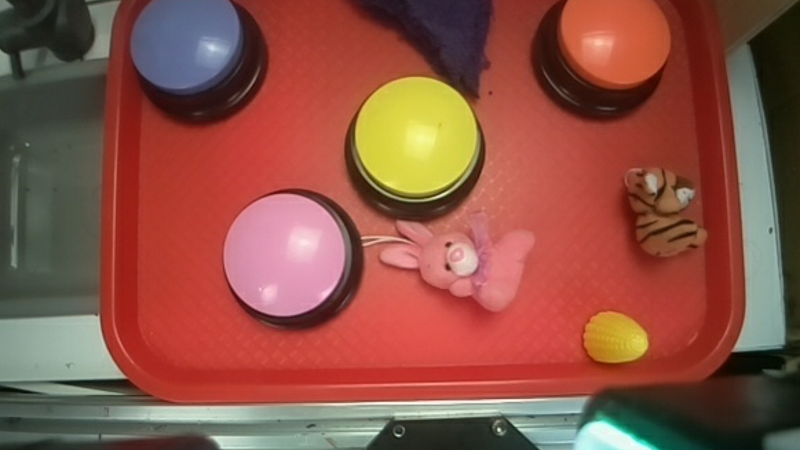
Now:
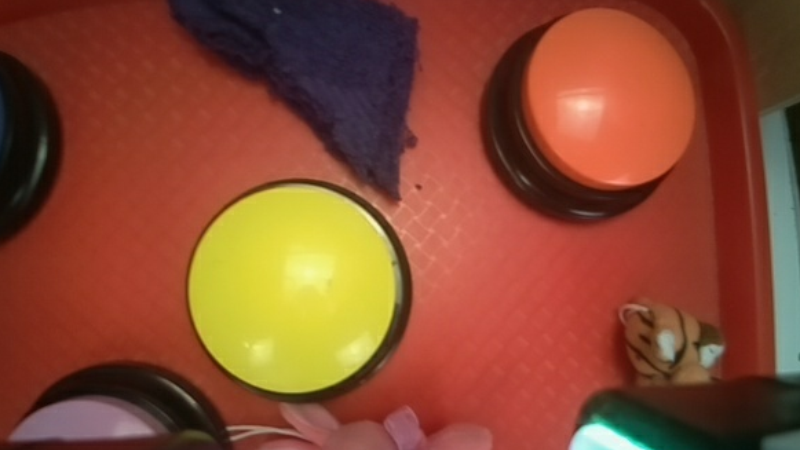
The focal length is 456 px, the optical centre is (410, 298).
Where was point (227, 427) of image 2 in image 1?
[362, 237]
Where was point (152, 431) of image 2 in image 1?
[328, 213]
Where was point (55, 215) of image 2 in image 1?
[262, 103]
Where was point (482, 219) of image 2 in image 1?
[531, 114]
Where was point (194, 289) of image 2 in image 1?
[357, 132]
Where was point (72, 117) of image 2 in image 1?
[274, 45]
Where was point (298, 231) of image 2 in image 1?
[422, 99]
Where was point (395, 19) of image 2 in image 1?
out of view
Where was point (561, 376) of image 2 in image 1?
[584, 220]
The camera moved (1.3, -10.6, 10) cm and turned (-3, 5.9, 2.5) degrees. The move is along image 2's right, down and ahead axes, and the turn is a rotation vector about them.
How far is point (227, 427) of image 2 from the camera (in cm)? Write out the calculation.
In image 1: (362, 237)
Lens distortion: small
Corrected for the turn = (362, 237) rotated by (3, -5.9, -2.5) degrees = (310, 215)
Shift in y = 215 - 427 = -212 px
Pixels from centre = 215 - 298 = -83 px
Depth = (focal length * move down - pixels from centre * move ahead) / shift = (456 * (-10.6) - (-83) * 10) / (-212) = (-4833.6 - (-830)) / (-212) = -4003.6 / (-212) = 18.9 cm
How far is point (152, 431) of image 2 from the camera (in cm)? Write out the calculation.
In image 1: (328, 213)
Lens distortion: too large to triangulate
Estimated depth ~ 15.3 cm
